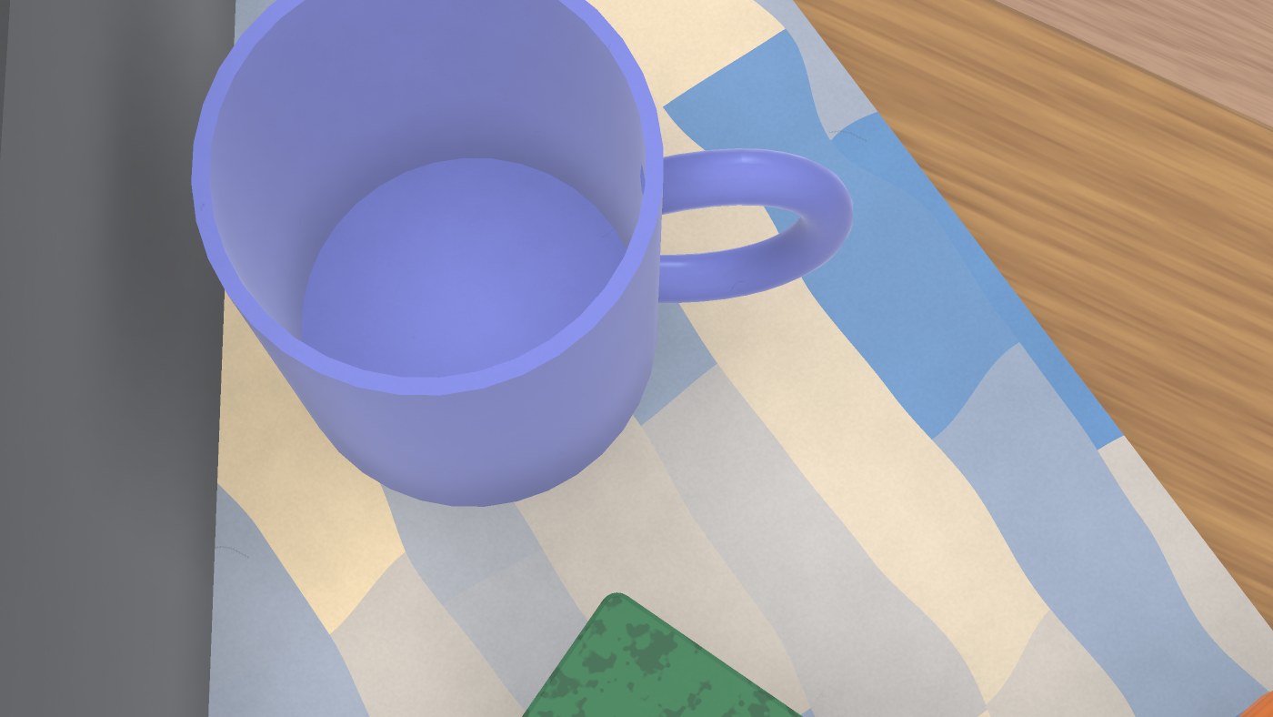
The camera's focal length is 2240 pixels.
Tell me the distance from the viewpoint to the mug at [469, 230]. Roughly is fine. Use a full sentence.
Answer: The image puts the mug at [469, 230] at a depth of 48 cm.
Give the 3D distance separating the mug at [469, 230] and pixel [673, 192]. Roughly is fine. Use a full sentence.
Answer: The mug at [469, 230] and pixel [673, 192] sit about 10 cm from each other.
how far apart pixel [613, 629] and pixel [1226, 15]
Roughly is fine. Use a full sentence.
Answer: Measured point to point, pixel [613, 629] and pixel [1226, 15] are 83 cm apart.
